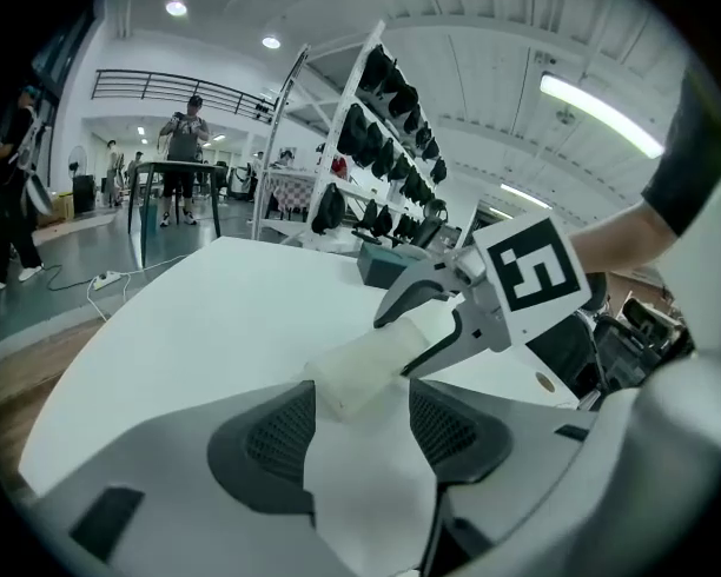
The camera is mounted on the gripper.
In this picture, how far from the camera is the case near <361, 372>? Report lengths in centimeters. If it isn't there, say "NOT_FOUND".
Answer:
16.1 cm
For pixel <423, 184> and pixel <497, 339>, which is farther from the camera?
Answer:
pixel <423, 184>
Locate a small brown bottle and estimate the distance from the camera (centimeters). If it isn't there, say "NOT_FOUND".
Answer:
NOT_FOUND
